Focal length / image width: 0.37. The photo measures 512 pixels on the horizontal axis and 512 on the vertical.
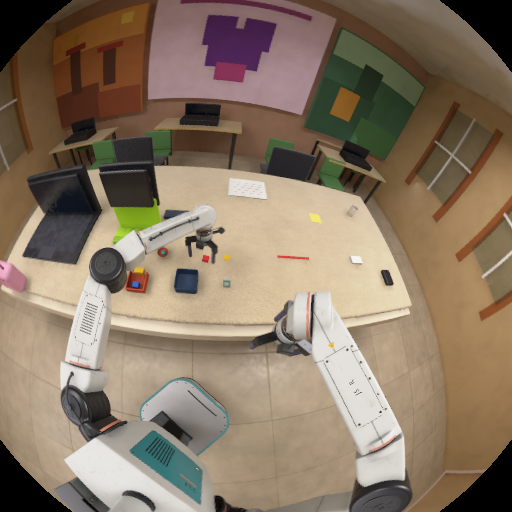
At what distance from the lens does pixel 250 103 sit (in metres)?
2.345

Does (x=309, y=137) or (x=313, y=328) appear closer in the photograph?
(x=313, y=328)

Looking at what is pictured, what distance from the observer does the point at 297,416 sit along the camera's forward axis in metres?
1.140

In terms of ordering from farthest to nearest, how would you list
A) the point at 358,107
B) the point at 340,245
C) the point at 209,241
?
the point at 358,107 → the point at 340,245 → the point at 209,241

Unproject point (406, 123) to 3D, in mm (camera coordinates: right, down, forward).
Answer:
(2954, -2601, 2222)

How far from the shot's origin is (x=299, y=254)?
1.104m

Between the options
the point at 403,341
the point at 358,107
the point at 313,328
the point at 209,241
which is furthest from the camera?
the point at 358,107

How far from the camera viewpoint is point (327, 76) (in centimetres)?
181.1

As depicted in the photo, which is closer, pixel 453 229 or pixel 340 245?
pixel 340 245

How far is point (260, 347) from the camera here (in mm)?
1448

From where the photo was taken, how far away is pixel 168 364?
47.26 inches

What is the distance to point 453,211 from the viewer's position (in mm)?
1695

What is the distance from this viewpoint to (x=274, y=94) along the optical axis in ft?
7.004

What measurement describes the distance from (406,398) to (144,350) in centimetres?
282.1

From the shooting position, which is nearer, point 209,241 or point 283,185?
point 209,241

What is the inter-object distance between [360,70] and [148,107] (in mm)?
3487

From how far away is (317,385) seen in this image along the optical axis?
4.343 ft

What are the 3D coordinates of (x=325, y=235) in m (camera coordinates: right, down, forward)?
(0.484, -0.143, 1.256)

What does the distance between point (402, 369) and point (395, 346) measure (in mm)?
324

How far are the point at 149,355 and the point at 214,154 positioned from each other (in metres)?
3.206

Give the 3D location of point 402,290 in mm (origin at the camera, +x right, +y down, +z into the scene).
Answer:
(1130, 266, 1143)

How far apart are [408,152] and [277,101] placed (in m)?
2.636

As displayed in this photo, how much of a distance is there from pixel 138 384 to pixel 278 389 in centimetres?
112.1
